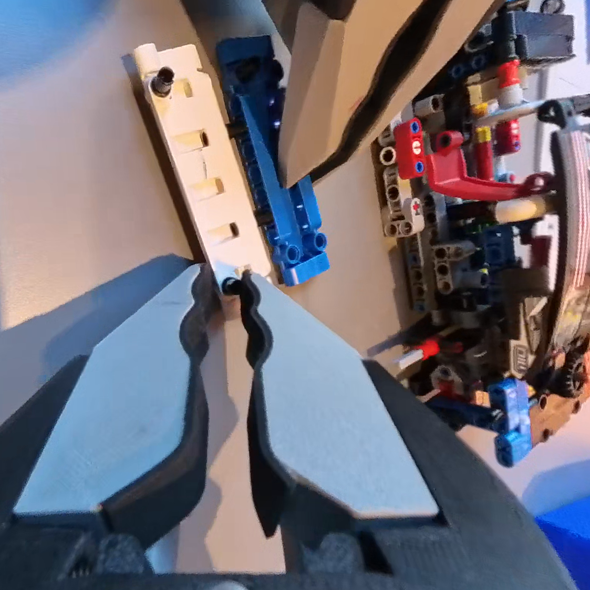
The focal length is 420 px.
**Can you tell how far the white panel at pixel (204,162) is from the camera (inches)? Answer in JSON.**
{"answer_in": 5.6}

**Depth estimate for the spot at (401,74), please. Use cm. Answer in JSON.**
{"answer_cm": 14.4}

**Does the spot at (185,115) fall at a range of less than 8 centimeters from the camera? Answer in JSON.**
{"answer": false}

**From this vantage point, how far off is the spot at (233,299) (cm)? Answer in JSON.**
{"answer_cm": 15.9}

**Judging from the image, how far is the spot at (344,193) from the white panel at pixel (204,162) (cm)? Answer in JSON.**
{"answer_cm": 7.3}

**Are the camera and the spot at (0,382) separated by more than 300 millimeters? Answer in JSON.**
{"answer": false}

